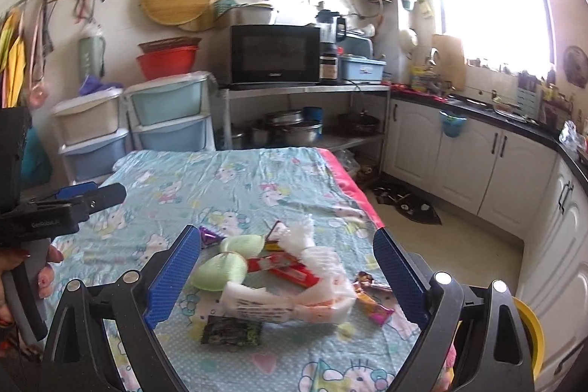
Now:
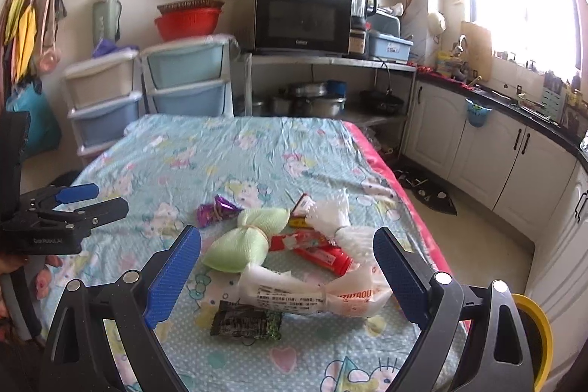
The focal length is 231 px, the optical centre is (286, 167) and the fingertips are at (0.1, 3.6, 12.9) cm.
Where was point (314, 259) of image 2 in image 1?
[287, 277]
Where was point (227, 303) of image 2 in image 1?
[214, 317]
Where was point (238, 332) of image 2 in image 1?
[224, 340]
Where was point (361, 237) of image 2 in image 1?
[318, 255]
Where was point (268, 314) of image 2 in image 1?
[249, 324]
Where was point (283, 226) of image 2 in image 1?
[259, 250]
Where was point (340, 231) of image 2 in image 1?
[304, 251]
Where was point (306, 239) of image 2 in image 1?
[279, 260]
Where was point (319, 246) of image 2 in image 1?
[290, 266]
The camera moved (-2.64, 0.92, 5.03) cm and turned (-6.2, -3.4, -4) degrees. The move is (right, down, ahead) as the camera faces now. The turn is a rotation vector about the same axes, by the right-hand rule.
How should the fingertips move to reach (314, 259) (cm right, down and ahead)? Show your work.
Same point in image 1: (287, 277)
Lens distortion: too large to triangulate
Estimated depth ~ 29.5 cm
Right of the camera ~ 3.8 cm
Down from the camera ~ 12.6 cm
Offset = (right, down, depth) - fingertips = (3.8, 12.6, 29.5) - (0.1, 3.6, 12.9) = (3.7, 9.0, 16.6) cm
If I closed now, would that point be between the fingertips? no
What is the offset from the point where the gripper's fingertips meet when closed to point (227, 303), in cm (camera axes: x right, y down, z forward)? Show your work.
Same point in image 1: (214, 317)
Lens distortion: too large to triangulate
Estimated depth ~ 22.8 cm
Right of the camera ~ -6.9 cm
Down from the camera ~ 15.9 cm
Offset = (right, down, depth) - fingertips = (-6.9, 15.9, 22.8) - (0.1, 3.6, 12.9) = (-7.0, 12.3, 9.9) cm
If I closed now, would that point be between the fingertips? no
